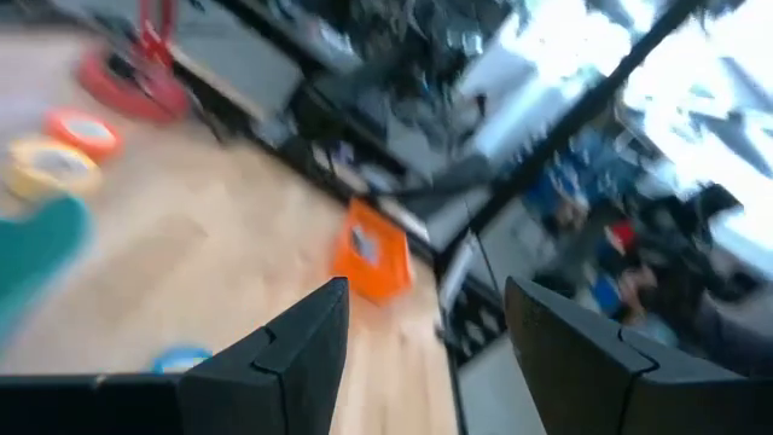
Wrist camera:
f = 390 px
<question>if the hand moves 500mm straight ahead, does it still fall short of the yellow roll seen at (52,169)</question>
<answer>no</answer>
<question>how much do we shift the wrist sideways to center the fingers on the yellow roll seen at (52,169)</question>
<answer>320mm left</answer>
